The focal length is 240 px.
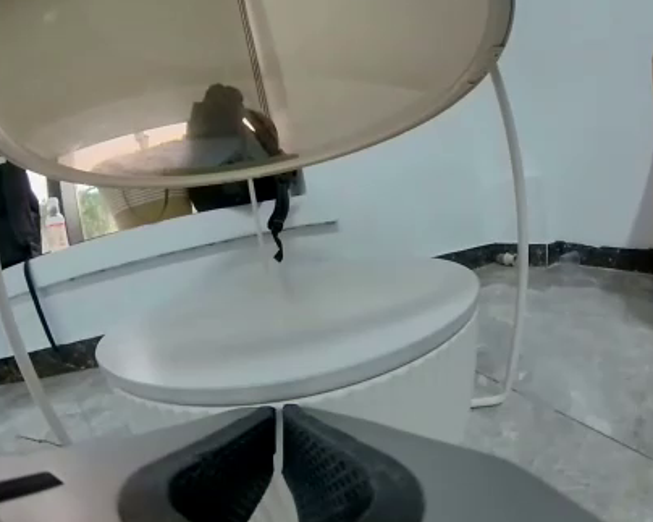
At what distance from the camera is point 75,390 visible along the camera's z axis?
38.9 cm

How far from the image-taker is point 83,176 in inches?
10.55

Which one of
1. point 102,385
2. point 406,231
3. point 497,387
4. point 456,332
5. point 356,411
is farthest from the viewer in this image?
point 406,231

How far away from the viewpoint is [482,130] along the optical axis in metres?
1.14

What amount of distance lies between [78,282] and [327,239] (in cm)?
81.5

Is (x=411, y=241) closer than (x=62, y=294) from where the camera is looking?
No

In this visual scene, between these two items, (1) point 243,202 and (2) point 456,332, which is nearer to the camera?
(2) point 456,332

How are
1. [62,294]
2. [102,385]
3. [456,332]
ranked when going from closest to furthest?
[456,332]
[102,385]
[62,294]

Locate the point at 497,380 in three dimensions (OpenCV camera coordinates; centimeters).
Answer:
(28.4, 18.4, 34.1)

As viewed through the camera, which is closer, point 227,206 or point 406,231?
point 227,206

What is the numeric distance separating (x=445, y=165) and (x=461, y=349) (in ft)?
3.58

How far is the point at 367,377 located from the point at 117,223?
856 millimetres

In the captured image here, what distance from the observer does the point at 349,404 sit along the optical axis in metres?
0.12

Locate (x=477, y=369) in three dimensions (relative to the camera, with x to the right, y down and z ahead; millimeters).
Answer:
(271, 180, 383)

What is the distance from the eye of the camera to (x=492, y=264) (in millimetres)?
1180

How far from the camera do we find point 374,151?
87.9cm

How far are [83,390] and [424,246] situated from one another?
4.139 feet

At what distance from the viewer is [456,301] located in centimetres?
16.5

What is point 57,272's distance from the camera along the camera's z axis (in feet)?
1.53

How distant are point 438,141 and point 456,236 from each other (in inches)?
16.57

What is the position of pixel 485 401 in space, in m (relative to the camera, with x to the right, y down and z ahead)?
(0.232, 0.188, 0.291)

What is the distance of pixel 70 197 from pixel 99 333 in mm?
638

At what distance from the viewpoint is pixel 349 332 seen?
0.452 feet
